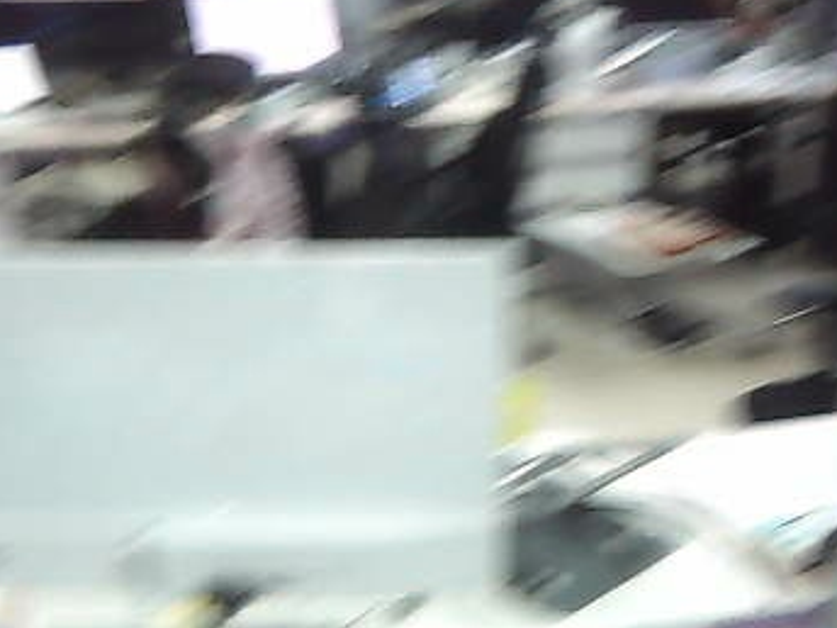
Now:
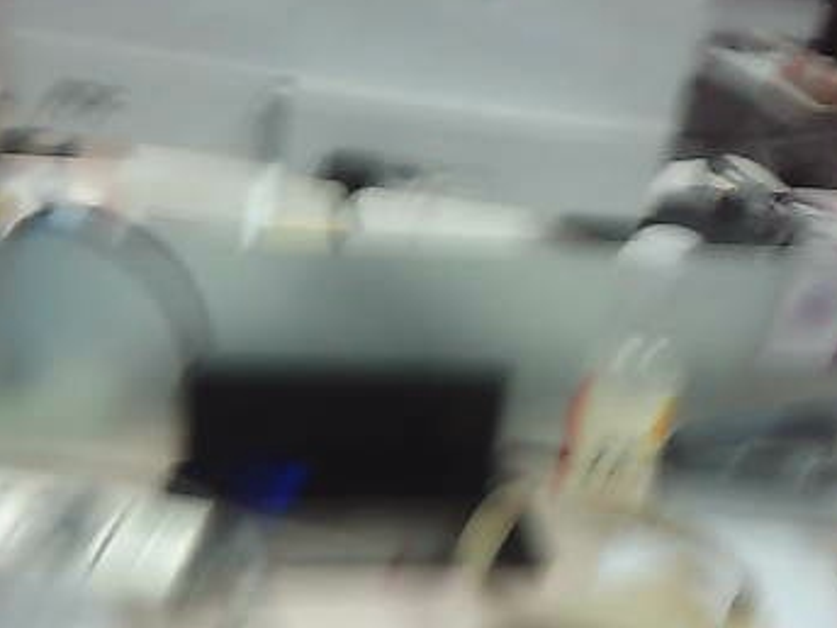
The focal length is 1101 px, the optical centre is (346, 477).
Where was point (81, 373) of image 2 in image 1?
out of view
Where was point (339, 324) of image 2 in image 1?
out of view
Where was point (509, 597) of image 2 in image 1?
out of view
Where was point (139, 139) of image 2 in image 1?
[29, 573]
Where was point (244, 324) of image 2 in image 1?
out of view
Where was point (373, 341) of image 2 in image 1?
out of view
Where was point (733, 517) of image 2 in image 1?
out of view
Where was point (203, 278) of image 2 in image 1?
out of view
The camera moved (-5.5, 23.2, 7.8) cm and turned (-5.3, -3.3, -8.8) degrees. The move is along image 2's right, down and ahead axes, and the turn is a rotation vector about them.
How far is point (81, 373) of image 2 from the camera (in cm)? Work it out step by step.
Same point in image 1: out of view, so can't triangulate
Estimated depth: about 78.6 cm
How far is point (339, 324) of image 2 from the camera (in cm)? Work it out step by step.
Same point in image 1: out of view, so can't triangulate
Estimated depth: about 78.3 cm
